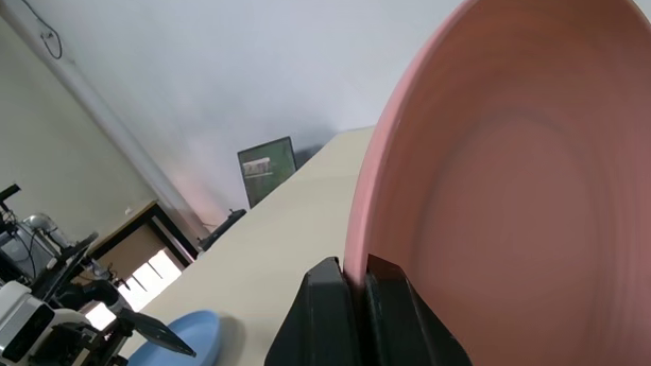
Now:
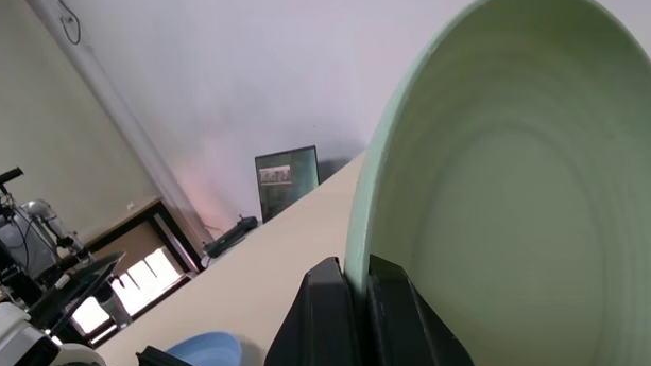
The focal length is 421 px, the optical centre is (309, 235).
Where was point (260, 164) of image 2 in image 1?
[243, 159]
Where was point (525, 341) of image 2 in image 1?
hidden
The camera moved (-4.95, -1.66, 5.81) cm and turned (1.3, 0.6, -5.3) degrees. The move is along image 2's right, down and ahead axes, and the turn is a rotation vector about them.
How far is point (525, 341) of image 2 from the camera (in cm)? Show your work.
Same point in image 1: hidden, so can't triangulate
Estimated depth ≈ 14.5 cm
